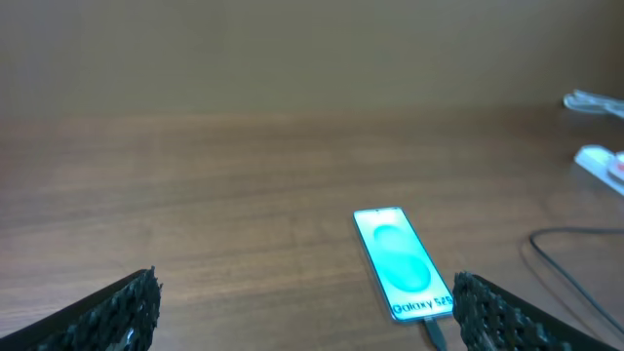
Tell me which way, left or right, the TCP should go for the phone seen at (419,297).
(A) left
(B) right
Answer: B
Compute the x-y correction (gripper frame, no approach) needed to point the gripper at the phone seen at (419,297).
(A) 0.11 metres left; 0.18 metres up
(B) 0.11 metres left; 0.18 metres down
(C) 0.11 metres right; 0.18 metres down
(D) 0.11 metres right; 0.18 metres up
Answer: C
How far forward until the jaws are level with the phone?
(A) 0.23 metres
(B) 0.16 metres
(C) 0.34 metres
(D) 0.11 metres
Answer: B
